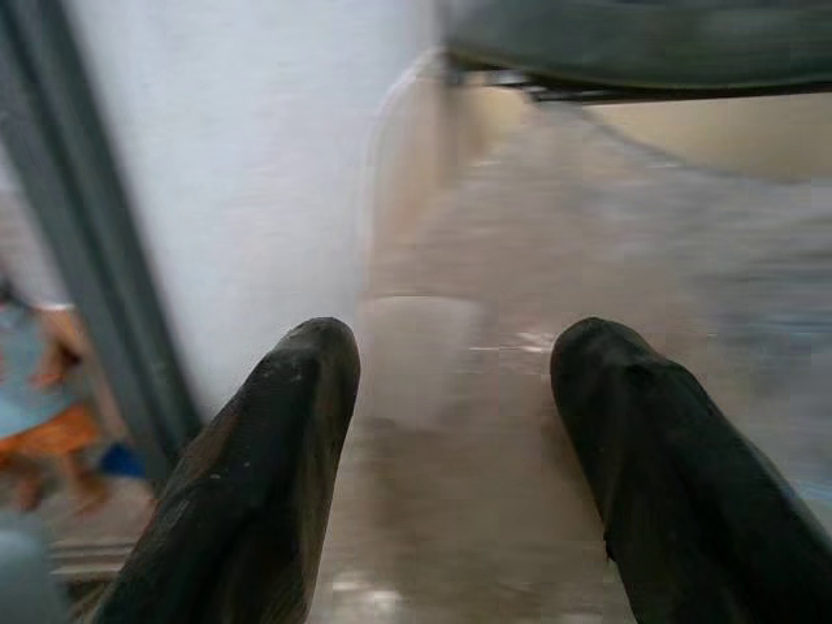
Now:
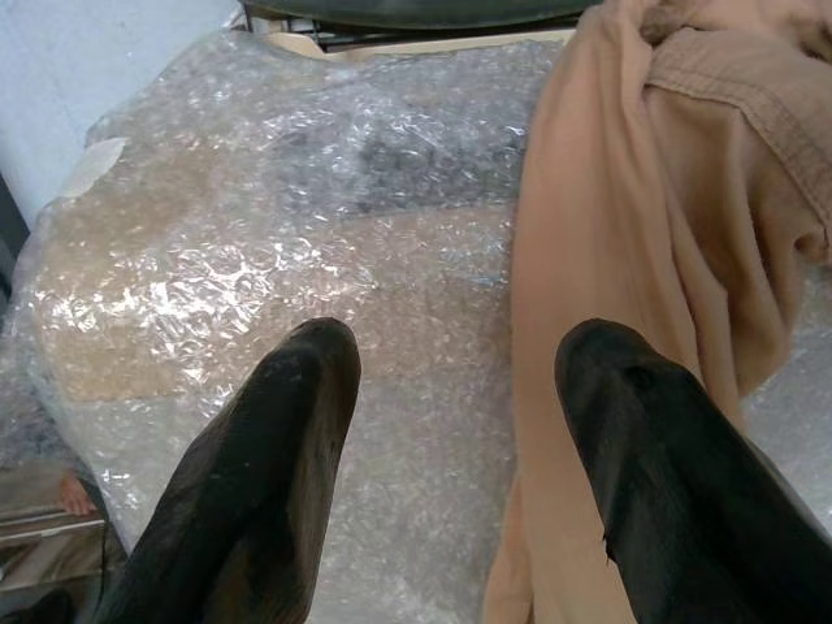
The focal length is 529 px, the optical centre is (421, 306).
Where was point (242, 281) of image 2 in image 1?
out of view
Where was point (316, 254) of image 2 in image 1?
out of view
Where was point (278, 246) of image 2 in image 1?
out of view
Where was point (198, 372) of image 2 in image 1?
out of view
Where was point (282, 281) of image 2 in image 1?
out of view
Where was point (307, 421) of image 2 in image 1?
on the gripper
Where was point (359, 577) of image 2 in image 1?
out of view
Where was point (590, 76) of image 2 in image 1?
out of view
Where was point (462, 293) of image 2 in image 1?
out of view
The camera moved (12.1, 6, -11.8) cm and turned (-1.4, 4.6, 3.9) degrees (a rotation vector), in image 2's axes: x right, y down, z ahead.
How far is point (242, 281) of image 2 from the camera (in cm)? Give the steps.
Match in image 1: out of view, so can't triangulate
Depth ≈ 19.2 cm
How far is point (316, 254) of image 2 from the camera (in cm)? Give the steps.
Match in image 1: out of view, so can't triangulate
Depth ≈ 19.1 cm
